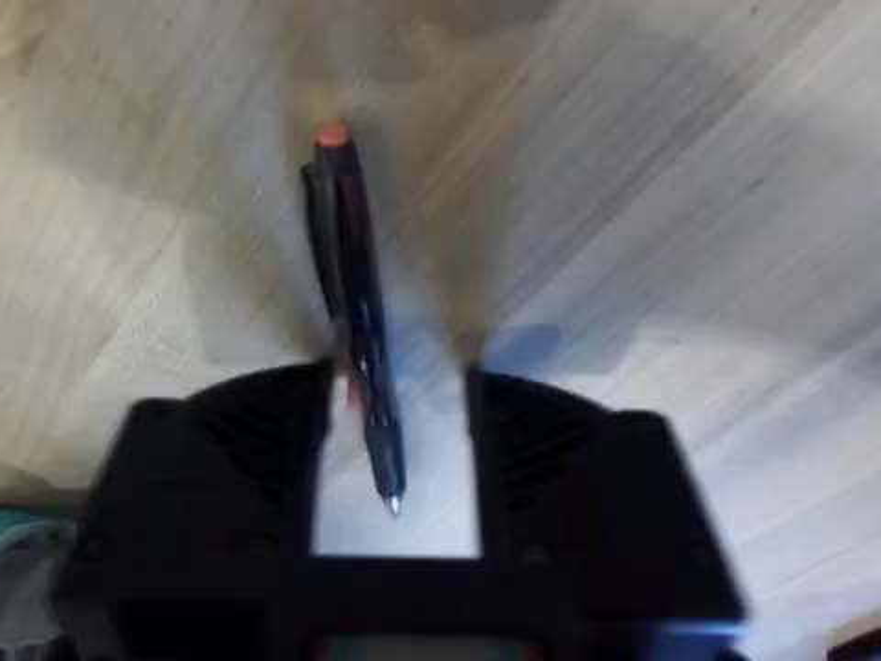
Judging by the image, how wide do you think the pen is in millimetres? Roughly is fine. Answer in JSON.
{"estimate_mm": 15}
